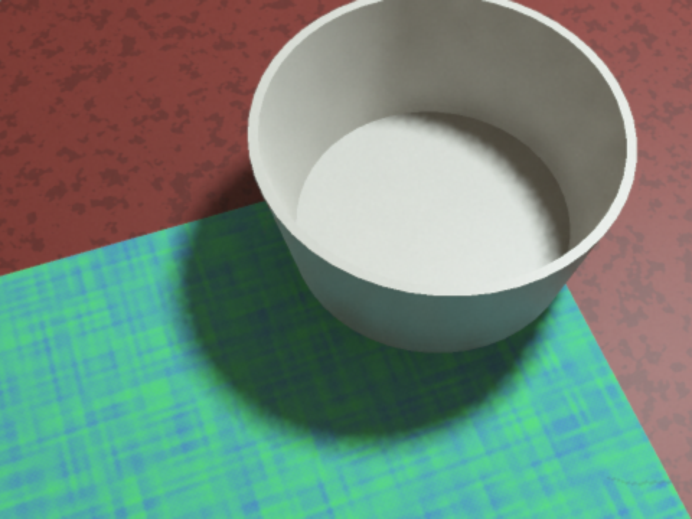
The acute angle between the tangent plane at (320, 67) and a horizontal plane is 80°.
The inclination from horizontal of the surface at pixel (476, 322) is 80°.
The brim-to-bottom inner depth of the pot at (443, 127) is 4.2cm.
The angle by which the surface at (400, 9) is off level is 80°.
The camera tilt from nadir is 32°.
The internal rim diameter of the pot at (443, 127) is 9.5cm.
